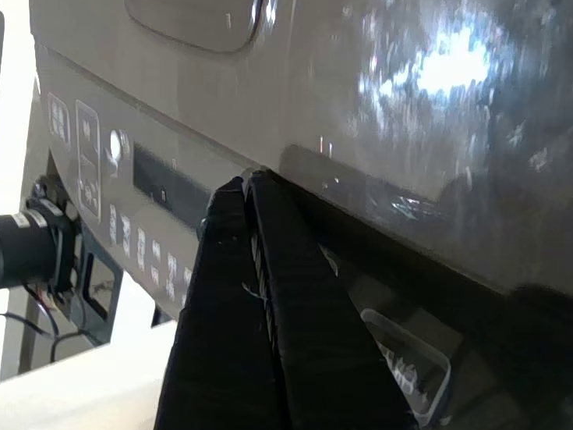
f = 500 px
Input: How far does the camera sit from the spot at pixel (233, 157)? A rough figure will do. Answer in a sentence.
Output: The spot at pixel (233, 157) is at a depth of 15 centimeters.
Input: How far does the camera sit from the spot at pixel (134, 427)? A rough figure will do. Answer in a sentence.
Output: The spot at pixel (134, 427) is at a depth of 31 centimeters.
Input: How far does the camera sit from the spot at pixel (131, 321)? A rough figure will do. Answer in a sentence.
Output: The spot at pixel (131, 321) is at a depth of 51 centimeters.
Input: How far does the camera sit from the spot at pixel (202, 133)? A rough figure will do. Answer in a sentence.
Output: The spot at pixel (202, 133) is at a depth of 16 centimeters.
Input: How far does the camera sit from the spot at pixel (18, 218)? A rough figure will do. Answer in a sentence.
Output: The spot at pixel (18, 218) is at a depth of 53 centimeters.
Input: How far does the camera sit from the spot at pixel (11, 250)? A rough figure will do. Answer in a sentence.
Output: The spot at pixel (11, 250) is at a depth of 51 centimeters.
Input: Looking at this photo, what's the depth of the spot at pixel (68, 77)? A rough figure will do. Answer in a sentence.
Output: From where the picture was taken, the spot at pixel (68, 77) is about 22 centimeters away.
